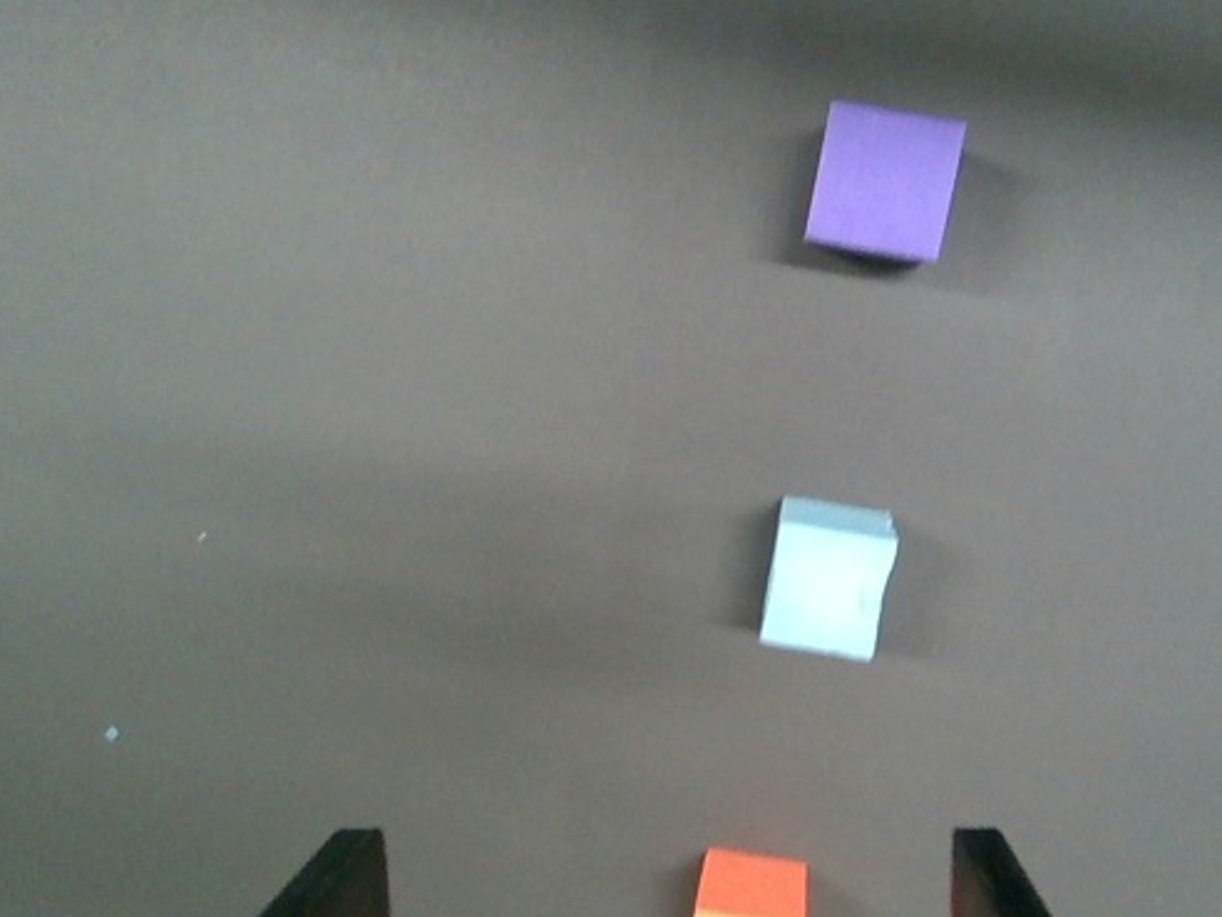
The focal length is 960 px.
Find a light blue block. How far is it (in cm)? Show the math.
Location: (833, 545)
Edge pixels: (773, 569), (886, 588)
Span in pixels = √((886 − 773)² + (588 − 569)²) = 115 px
Physical span ≈ 5.6 cm
Depth = focal length × physical span / span in pixels = 960 × 5.6 / 115 = 46.7 cm
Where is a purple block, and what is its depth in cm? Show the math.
Location: (887, 165)
Edge pixels: (871, 255), (898, 111)
Span in pixels = √((898 − 871)² + (255 − 111)²) = 147 px
Physical span ≈ 6.3 cm
Depth = focal length × physical span / span in pixels = 960 × 6.3 / 147 = 41.1 cm
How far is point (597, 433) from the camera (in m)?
0.527
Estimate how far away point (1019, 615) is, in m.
0.527
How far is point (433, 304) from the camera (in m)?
0.520
